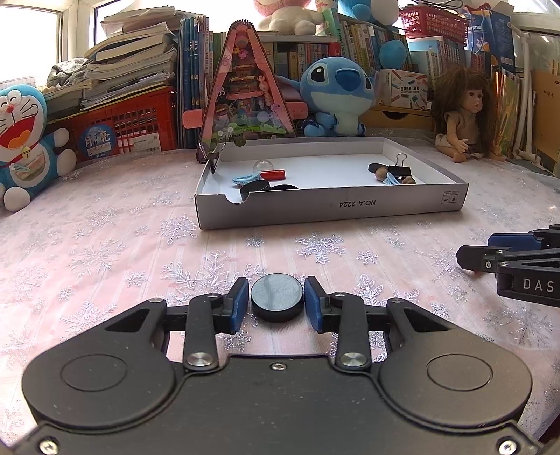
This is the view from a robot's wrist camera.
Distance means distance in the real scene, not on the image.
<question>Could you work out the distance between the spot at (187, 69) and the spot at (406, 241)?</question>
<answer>49.5 cm.</answer>
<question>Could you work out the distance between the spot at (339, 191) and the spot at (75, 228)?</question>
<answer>29.6 cm.</answer>
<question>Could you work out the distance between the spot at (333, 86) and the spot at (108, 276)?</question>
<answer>43.1 cm.</answer>
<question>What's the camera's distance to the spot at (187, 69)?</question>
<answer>44.1 cm.</answer>
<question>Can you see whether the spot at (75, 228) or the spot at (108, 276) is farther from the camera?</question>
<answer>The spot at (75, 228).</answer>
